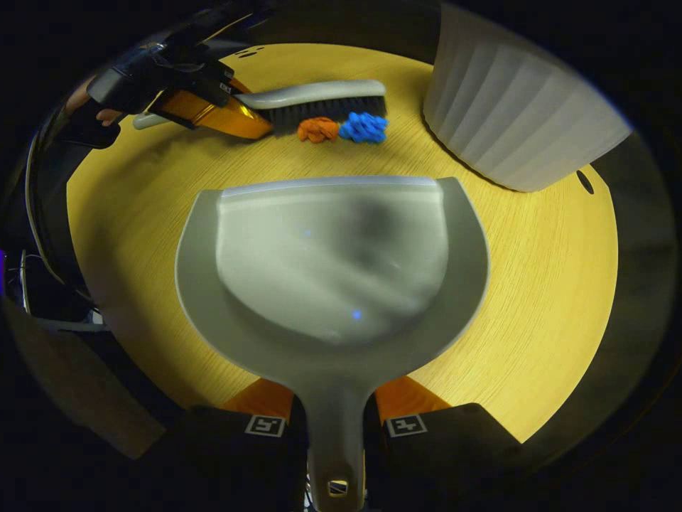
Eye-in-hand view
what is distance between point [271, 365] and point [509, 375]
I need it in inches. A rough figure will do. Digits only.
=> 9
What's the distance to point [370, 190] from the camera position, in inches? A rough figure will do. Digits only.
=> 7
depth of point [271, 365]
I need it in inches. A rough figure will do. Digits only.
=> 4
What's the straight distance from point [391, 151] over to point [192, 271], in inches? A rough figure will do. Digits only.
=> 9
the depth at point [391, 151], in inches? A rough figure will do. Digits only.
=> 8
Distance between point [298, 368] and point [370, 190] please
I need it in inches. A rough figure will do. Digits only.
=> 6
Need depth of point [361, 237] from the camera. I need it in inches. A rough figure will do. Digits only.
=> 7
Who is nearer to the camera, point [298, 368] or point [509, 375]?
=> point [298, 368]
